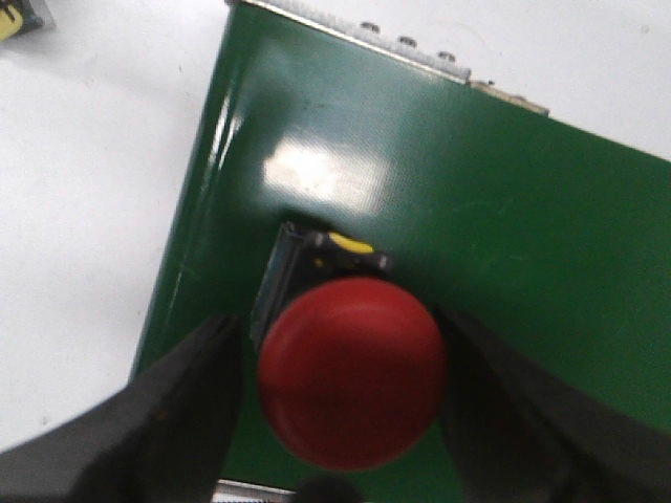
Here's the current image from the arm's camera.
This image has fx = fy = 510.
Give me the range from the camera to point x=51, y=335. No need to be exact. Answer: ~9 in
Give me the range from the camera to point x=244, y=135. No need to be exact. Answer: ~6 in
Give me the range from the camera to point x=237, y=290. No need to be exact. Answer: ~7 in
Give me the range from the camera to point x=163, y=268. No need to be exact. Answer: ~7 in
Give me the range from the camera to point x=68, y=160. No need to be exact. Answer: ~9 in
Give me the range from the camera to point x=408, y=149. No need to be exact. Answer: ~7 in
Looking at this photo, what's the depth of point x=482, y=430? No need to be exact. Answer: ~4 in
